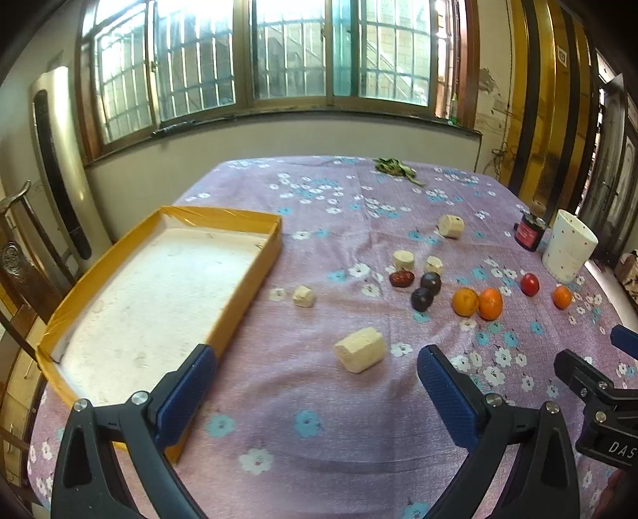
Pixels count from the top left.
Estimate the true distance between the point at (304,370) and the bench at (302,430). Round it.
Around 5 centimeters
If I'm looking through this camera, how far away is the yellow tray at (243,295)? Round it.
Around 23 centimeters
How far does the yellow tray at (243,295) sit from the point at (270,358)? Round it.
Around 7 centimeters
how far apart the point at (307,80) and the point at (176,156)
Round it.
Around 89 centimeters
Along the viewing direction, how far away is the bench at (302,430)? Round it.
Around 16 centimeters
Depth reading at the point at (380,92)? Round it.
Around 111 centimeters
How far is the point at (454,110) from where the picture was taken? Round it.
Around 101 centimeters
